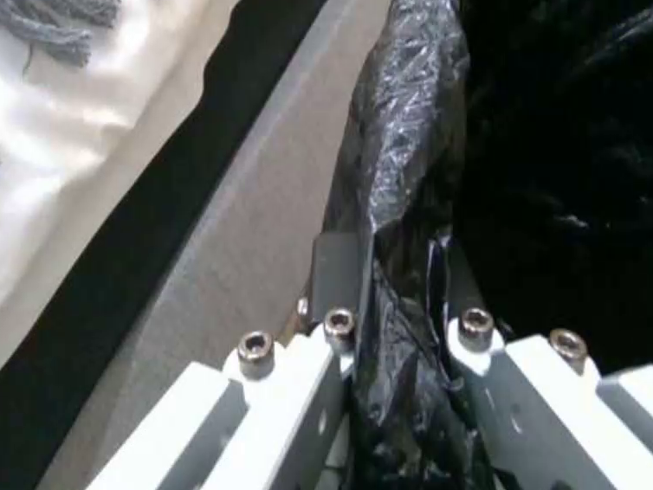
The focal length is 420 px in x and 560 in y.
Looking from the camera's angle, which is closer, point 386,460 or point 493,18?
point 386,460

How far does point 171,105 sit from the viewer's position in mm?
329

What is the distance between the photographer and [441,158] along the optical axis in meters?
0.105

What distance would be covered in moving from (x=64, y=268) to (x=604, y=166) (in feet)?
1.014

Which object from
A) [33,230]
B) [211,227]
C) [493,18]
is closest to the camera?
[493,18]

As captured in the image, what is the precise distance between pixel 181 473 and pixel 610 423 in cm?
6.8

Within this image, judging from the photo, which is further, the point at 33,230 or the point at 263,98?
the point at 263,98

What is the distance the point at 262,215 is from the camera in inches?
18.54

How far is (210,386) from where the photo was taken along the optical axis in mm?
81

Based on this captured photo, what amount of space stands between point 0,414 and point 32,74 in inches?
6.32

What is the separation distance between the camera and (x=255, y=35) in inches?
17.99

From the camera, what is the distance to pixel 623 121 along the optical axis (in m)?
0.170

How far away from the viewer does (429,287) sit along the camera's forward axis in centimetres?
9.8

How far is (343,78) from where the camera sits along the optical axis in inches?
22.70

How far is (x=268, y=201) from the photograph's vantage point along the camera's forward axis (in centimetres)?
47.6

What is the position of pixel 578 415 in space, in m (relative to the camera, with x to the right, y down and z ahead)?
(0.040, 0.020, 0.066)

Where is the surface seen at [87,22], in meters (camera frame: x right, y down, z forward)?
(-0.133, -0.093, 0.236)

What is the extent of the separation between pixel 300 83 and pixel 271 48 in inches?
1.83

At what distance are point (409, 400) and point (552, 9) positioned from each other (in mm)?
133

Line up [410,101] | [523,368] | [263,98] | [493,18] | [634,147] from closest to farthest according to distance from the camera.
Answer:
[523,368]
[410,101]
[493,18]
[634,147]
[263,98]

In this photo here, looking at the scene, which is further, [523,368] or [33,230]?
[33,230]

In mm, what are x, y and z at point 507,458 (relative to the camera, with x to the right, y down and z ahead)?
(37, 32, 85)

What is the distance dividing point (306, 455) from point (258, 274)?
1.331ft
